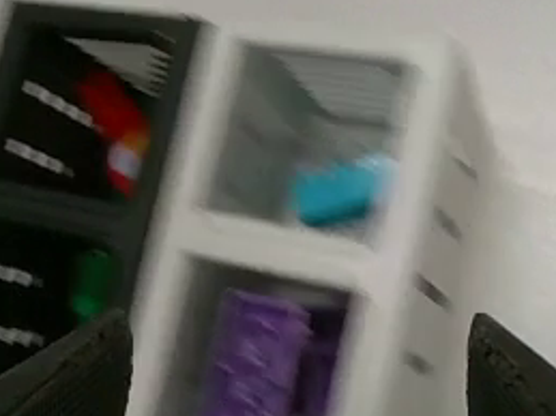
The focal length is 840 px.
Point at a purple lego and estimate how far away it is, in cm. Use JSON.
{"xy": [260, 333], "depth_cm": 35.0}
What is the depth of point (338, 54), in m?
0.34
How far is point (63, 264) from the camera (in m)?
0.44
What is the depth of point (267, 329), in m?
0.35
